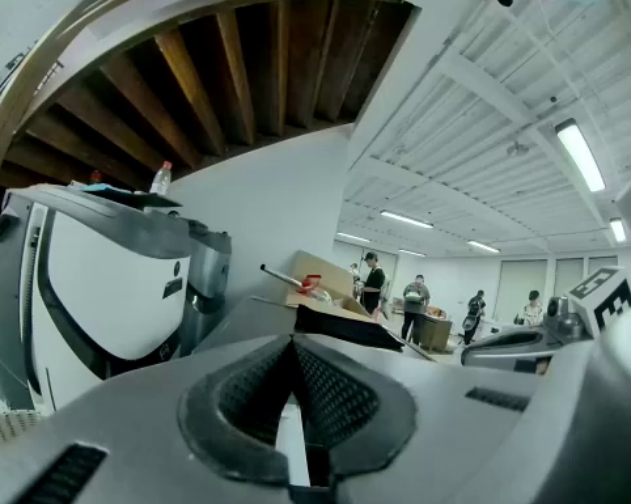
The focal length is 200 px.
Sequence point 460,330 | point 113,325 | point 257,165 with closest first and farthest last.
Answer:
point 113,325
point 257,165
point 460,330

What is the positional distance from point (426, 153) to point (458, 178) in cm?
75.6

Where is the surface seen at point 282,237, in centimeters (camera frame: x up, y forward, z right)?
(12.3, 167.6, -28.6)

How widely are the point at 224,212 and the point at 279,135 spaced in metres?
0.84

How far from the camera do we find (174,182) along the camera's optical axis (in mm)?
1410

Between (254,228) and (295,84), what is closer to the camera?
(295,84)

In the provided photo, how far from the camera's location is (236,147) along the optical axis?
4.910 feet

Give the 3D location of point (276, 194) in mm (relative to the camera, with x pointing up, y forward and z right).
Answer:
(500, 1637, -329)

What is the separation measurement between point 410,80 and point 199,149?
176.5 cm

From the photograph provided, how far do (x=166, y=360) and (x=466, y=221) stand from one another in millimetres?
4823

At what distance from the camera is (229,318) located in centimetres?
48.0

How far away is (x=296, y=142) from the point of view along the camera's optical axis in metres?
1.64

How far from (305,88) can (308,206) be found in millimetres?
949

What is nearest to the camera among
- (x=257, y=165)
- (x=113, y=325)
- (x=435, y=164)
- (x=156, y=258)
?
(x=113, y=325)

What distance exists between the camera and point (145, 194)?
0.45 meters

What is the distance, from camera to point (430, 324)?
4.07 metres

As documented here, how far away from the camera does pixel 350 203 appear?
4068 millimetres

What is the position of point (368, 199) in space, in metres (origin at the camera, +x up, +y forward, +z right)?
(1.012, 3.765, 1.048)

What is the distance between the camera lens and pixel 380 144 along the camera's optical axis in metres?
2.12

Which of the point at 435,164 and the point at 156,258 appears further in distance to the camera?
the point at 435,164

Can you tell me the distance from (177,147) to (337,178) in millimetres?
1373

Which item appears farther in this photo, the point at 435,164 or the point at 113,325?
the point at 435,164

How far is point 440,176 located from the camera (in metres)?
2.45
